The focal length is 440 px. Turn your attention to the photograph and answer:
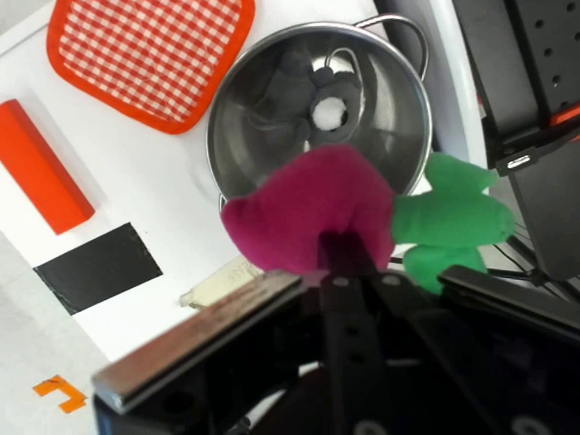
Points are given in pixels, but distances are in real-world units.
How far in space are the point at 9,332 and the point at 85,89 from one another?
4.857 ft

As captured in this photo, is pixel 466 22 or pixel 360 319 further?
pixel 466 22

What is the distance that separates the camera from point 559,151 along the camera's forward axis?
44.1 centimetres

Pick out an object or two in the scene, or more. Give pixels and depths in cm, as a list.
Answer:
- green leaves (451, 218): 16.8 cm
- plush toy (302, 202): 16.4 cm
- checked pot holder (155, 58): 27.8 cm
- red block (34, 168): 29.0 cm

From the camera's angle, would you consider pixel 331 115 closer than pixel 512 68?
Yes

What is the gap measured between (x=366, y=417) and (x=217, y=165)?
8.08 inches

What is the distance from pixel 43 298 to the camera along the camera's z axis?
1.383 m

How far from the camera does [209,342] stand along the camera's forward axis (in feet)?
0.319

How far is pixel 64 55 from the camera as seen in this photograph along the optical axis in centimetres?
27.4

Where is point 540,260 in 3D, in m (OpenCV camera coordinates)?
(0.275, 0.048, 0.504)

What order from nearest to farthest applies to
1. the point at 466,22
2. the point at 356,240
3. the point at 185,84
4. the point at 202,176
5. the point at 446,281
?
1. the point at 446,281
2. the point at 356,240
3. the point at 185,84
4. the point at 202,176
5. the point at 466,22

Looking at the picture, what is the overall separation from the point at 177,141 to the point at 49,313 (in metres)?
1.360

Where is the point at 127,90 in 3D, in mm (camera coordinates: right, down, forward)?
(-106, -83, 284)

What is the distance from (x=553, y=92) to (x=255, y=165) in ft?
0.984

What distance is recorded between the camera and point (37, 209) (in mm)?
301

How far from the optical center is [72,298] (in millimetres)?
344

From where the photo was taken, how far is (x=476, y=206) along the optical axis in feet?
0.555

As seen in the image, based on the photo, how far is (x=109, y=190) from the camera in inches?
12.29
